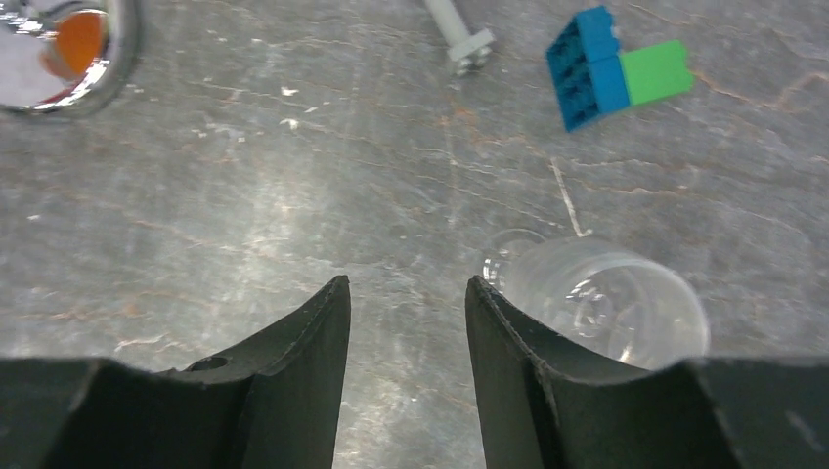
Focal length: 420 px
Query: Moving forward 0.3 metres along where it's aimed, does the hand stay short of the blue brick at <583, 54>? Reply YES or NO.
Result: NO.
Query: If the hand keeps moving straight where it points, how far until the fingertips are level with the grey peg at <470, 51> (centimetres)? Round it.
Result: Roughly 20 centimetres.
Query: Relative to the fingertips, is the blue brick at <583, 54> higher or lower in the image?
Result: Higher.
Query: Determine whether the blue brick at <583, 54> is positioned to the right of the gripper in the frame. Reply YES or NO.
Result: YES.
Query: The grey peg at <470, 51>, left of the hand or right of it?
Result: Right.
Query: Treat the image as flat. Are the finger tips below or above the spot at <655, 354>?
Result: Above.
